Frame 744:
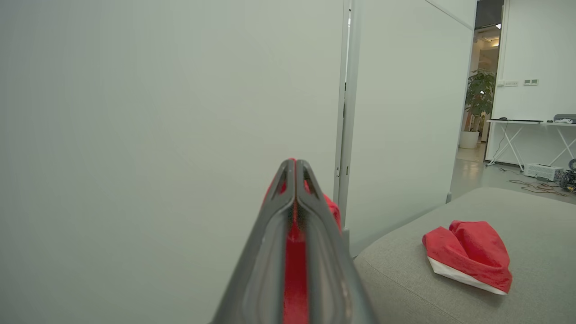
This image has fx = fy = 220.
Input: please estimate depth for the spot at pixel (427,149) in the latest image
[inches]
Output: 45 inches
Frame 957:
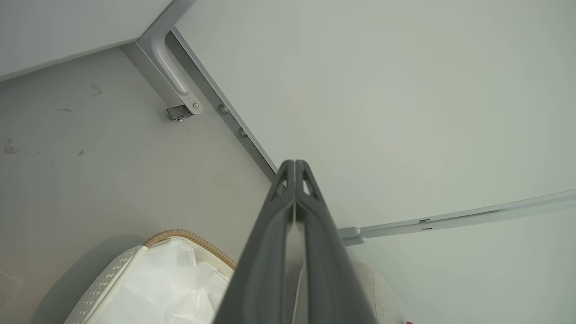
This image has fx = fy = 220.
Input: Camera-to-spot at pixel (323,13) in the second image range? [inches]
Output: 19 inches
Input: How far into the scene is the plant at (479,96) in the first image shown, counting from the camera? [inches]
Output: 161 inches
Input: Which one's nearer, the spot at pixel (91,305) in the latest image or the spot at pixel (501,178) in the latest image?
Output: the spot at pixel (91,305) in the latest image
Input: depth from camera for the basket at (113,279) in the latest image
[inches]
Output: 10 inches
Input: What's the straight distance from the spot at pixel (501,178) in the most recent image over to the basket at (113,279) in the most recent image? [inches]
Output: 36 inches
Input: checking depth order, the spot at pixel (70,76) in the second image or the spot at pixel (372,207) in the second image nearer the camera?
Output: the spot at pixel (70,76) in the second image
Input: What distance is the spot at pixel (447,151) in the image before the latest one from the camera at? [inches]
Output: 50 inches
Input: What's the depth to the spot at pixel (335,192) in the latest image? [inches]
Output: 32 inches
